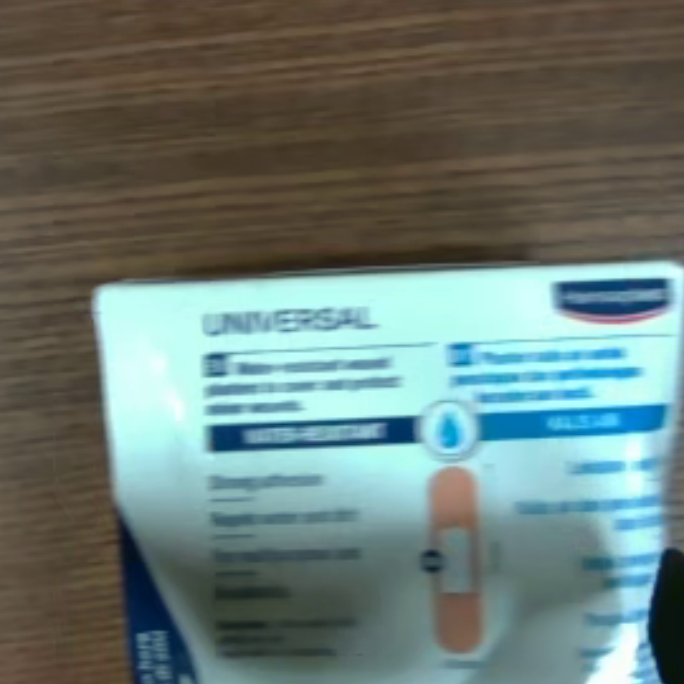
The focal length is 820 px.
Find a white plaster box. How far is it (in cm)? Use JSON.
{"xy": [399, 477], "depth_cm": 10.8}
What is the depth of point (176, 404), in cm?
10.9
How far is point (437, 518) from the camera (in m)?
0.108
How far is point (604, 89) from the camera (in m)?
0.154
